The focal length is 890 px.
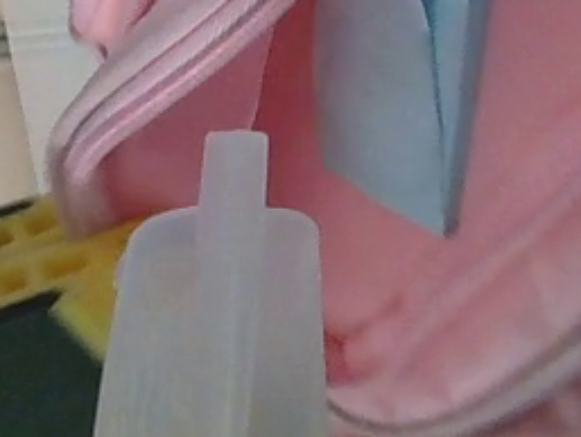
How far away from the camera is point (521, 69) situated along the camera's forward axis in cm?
19.3

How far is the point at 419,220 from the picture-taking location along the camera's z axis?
0.756ft

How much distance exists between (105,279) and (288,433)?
0.127 m

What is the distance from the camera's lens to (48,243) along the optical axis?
8.07 inches

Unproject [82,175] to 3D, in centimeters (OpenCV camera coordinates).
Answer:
(-4.6, -1.0, 19.3)

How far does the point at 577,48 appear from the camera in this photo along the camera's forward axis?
0.593 ft

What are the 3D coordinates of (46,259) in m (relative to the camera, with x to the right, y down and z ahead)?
(-0.056, 0.009, 0.199)

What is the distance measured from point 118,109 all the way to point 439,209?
0.285 ft

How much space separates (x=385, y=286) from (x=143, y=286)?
0.165 metres

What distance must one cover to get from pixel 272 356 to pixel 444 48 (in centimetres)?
14.2

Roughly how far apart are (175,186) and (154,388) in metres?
0.134

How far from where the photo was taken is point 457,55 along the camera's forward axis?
199 mm

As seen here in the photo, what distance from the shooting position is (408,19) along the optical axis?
0.684ft

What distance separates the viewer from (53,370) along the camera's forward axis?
0.613 ft

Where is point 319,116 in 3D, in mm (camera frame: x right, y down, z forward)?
(8, -28, 247)

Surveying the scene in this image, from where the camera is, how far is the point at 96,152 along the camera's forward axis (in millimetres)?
186

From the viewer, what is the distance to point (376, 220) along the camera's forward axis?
0.243 meters
